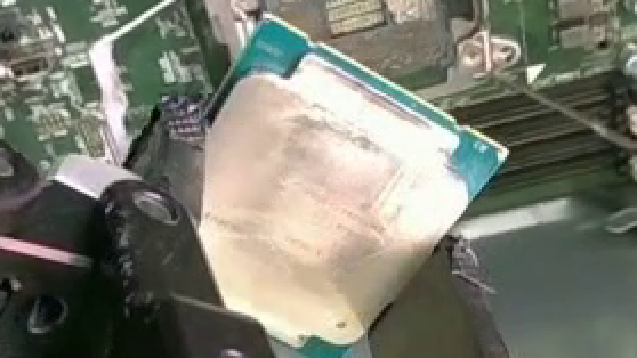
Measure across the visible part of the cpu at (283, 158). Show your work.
True size ≈ 4.4 cm
Opposite edges: (211, 99), (416, 267)
Apparent size = √((416 - 211)² + (267 - 99)²) = 265 px
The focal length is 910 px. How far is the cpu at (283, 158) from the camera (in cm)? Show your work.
Distance = focal length · true size / apparent size = 910 · 4.4 / 265 = 15.1 cm
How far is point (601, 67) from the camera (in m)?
0.310
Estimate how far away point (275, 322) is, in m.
0.158
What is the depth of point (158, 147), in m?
0.137
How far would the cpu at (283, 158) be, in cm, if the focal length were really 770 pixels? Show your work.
Distance = focal length · true size / apparent size = 770 · 4.4 / 265 = 12.8 cm
